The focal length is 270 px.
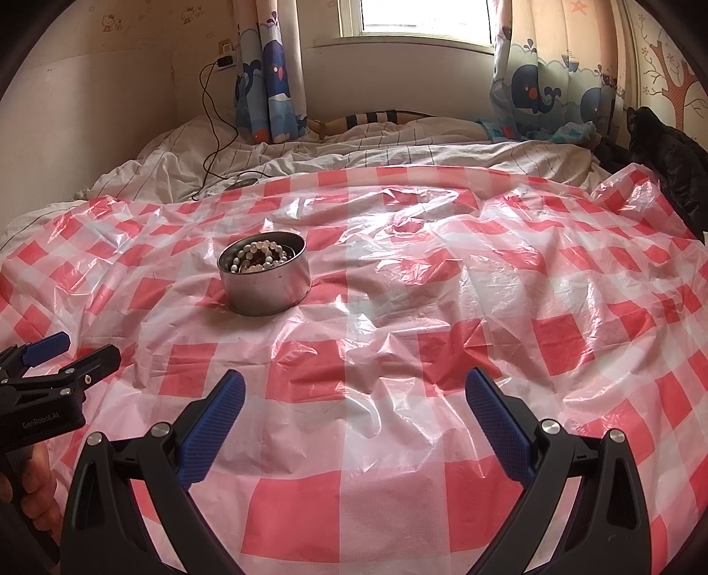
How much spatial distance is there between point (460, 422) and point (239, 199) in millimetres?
532

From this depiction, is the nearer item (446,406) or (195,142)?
(446,406)

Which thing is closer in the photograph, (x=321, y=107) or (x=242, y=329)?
(x=242, y=329)

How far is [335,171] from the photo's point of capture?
1.607 feet

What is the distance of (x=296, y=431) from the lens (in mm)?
157

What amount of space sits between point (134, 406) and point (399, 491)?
0.225m

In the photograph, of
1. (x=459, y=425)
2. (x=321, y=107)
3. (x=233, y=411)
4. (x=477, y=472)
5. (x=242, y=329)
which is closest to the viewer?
(x=233, y=411)

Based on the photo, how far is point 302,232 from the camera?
0.370 m

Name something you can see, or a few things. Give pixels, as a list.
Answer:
- dark garment (667, 159)
- bright window (424, 17)

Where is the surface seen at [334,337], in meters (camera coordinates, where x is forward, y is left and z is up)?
(0.212, 0.017, -0.032)

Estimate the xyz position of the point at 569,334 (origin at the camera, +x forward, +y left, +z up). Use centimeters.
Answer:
(18.8, -19.2, -3.4)

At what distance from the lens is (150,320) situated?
23.7 centimetres

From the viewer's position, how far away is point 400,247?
1.041 ft

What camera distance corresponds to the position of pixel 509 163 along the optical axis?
1.795 ft

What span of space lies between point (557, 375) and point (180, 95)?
145.1cm

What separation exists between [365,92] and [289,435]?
1.081 meters

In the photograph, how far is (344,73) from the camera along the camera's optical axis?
0.764 m

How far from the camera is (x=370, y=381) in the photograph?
0.183 meters
